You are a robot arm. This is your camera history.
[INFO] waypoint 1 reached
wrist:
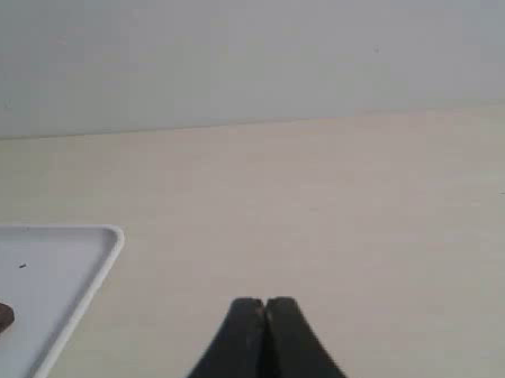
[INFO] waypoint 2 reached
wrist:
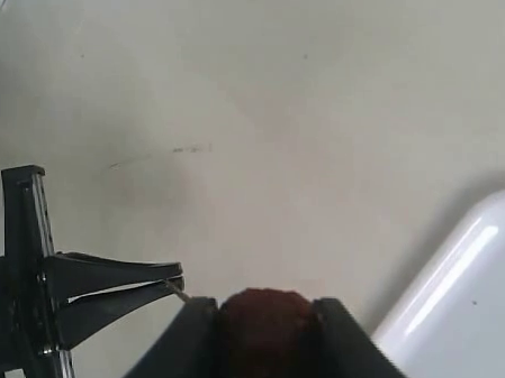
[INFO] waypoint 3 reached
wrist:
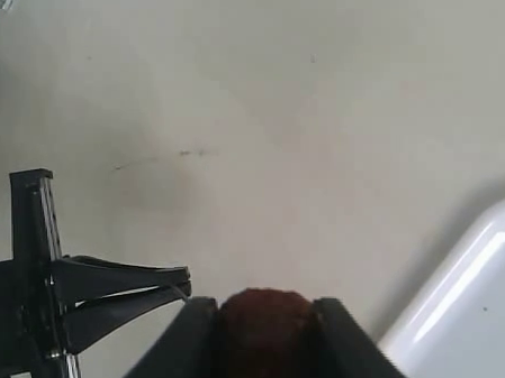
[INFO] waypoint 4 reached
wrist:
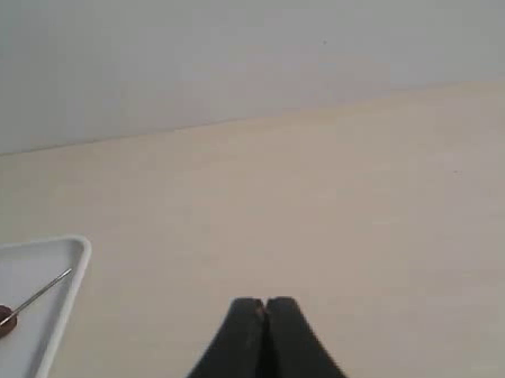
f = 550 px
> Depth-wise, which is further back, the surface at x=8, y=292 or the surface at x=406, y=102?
The surface at x=406, y=102.
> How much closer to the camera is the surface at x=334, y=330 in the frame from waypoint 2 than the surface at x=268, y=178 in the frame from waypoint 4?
0.466 m.
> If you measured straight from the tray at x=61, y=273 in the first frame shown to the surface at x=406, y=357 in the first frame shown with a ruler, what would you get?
Approximately 0.281 m.
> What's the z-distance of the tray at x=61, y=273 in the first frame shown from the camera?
Approximately 0.465 m.
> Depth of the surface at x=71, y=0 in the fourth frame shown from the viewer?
Approximately 0.612 m.
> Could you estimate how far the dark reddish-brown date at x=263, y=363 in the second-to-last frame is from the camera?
Approximately 0.101 m.
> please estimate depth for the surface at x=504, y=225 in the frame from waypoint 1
Approximately 0.475 m.
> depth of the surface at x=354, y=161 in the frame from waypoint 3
Approximately 0.340 m.
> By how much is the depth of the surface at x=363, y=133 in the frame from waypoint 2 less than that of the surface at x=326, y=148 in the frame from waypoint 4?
0.269 m.
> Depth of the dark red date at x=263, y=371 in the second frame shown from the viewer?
Approximately 0.100 m.
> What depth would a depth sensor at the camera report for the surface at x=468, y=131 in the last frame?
Approximately 0.597 m.
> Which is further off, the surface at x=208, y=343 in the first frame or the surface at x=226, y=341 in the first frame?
The surface at x=208, y=343 in the first frame.
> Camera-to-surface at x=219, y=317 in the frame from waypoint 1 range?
Approximately 0.405 m.
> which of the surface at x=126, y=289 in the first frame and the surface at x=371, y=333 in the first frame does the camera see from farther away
The surface at x=126, y=289 in the first frame.
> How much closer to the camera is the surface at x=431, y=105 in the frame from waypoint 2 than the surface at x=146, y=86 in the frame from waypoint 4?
0.362 m.
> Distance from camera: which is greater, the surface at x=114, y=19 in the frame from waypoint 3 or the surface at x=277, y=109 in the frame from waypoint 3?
The surface at x=114, y=19 in the frame from waypoint 3.
